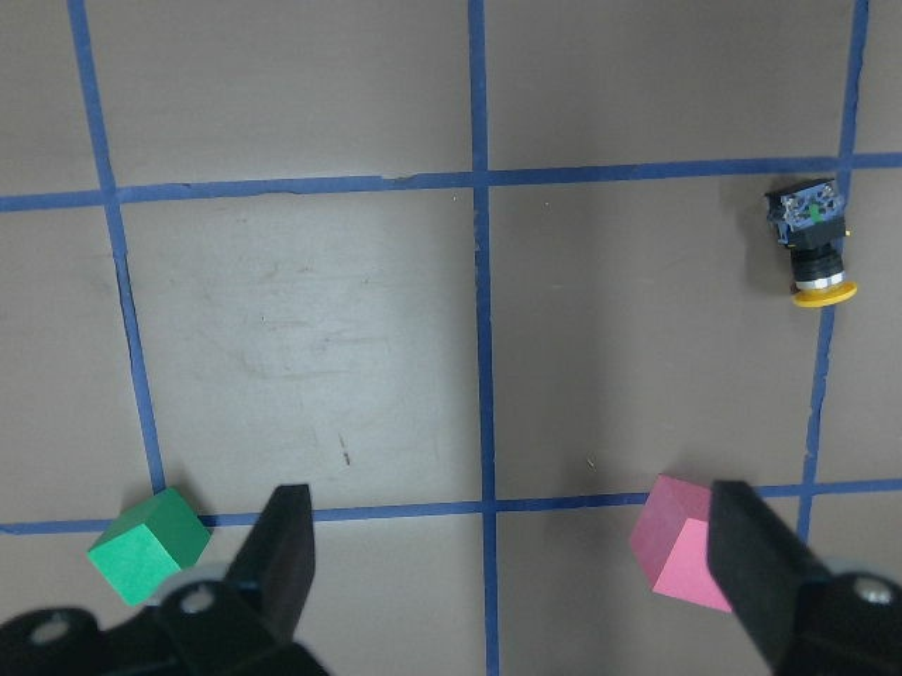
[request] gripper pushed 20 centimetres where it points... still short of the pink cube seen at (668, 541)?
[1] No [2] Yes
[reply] 2
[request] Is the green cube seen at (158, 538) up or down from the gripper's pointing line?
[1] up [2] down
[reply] 2
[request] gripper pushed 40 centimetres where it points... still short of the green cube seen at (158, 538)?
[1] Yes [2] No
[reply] 2
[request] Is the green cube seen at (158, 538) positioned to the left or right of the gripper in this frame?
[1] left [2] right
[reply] 1
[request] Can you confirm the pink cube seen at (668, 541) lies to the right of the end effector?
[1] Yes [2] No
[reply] 1
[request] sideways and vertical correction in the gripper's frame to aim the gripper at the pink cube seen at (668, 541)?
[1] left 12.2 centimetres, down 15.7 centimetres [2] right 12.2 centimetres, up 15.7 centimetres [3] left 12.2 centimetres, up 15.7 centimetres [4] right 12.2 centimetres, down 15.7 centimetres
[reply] 4
